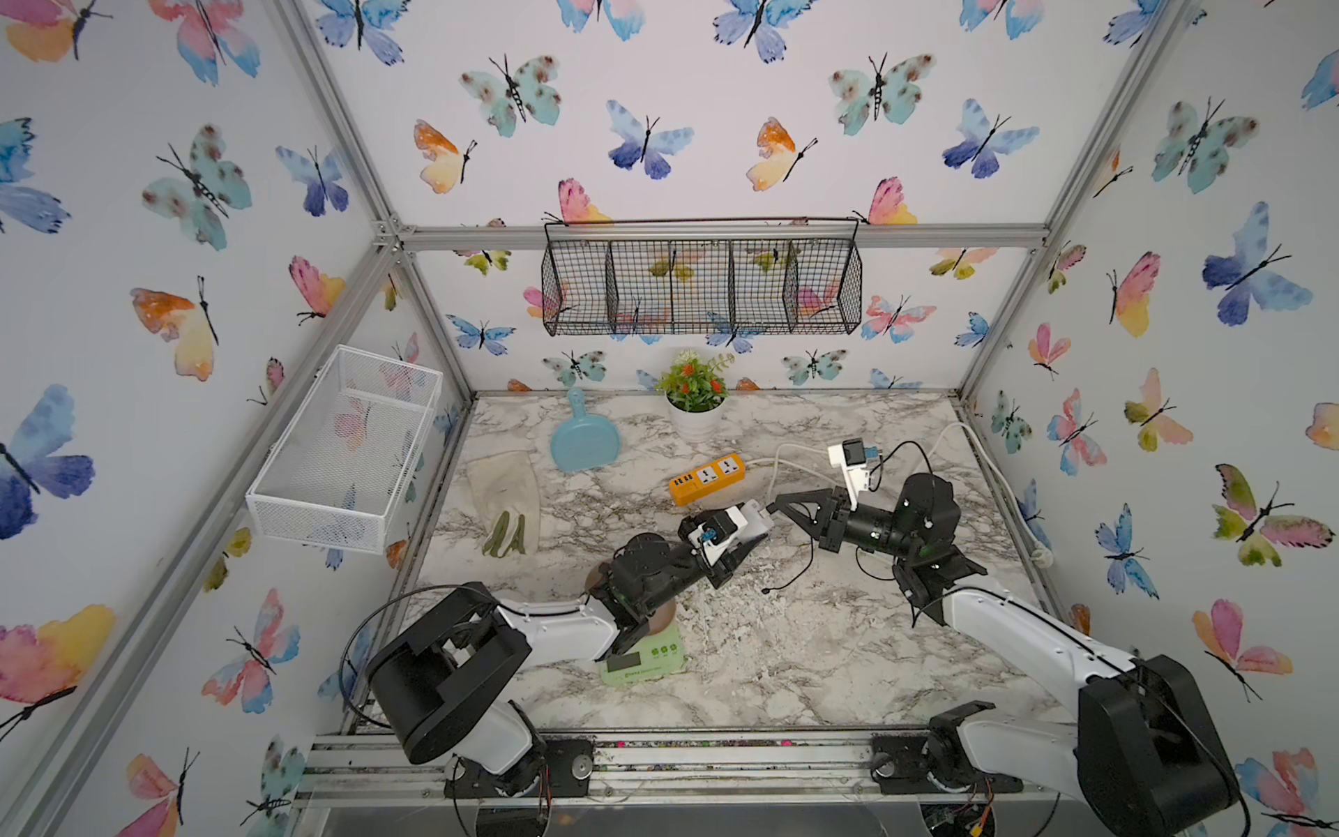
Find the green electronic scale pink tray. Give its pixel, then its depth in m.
(660, 653), 0.839 m
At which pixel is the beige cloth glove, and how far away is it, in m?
(501, 483), 1.064 m
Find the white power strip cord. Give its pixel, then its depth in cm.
(1046, 559), 97.6 cm
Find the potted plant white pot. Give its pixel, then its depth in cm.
(693, 427), 110.3 cm
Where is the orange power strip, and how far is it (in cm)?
(729, 469), 105.9 cm
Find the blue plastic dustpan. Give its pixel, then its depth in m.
(582, 441), 1.136 m
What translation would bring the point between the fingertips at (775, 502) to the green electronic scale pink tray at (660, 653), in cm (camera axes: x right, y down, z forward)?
-17.1, 25.2, 8.8
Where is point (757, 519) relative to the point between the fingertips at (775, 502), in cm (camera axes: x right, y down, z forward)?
-2.6, 2.5, 0.0
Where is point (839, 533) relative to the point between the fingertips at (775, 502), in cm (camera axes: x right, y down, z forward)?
7.1, 3.3, -7.0
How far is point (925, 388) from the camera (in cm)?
126.5
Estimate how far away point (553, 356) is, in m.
1.198
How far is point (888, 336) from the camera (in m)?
1.154
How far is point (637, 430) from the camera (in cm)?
116.8
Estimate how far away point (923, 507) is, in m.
0.619
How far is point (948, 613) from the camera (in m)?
0.599
